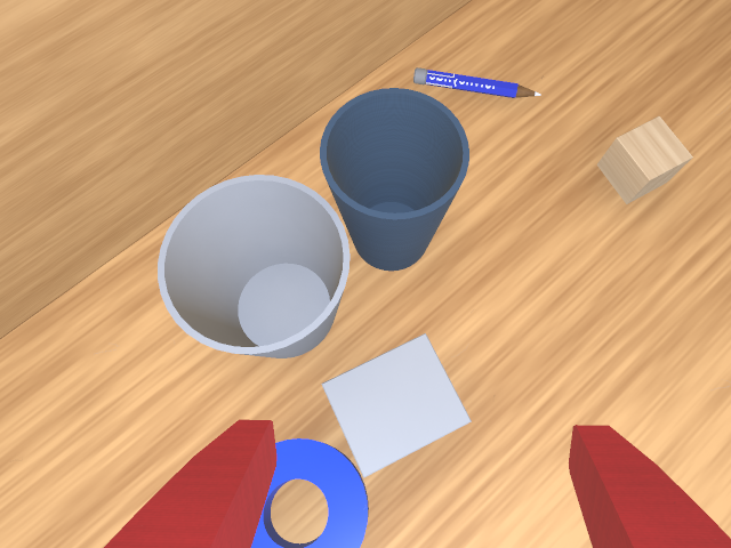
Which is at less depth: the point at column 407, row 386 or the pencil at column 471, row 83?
The point at column 407, row 386
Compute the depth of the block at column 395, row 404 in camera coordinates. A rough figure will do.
~26 cm
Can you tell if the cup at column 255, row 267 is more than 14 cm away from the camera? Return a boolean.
True
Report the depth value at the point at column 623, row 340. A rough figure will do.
~32 cm
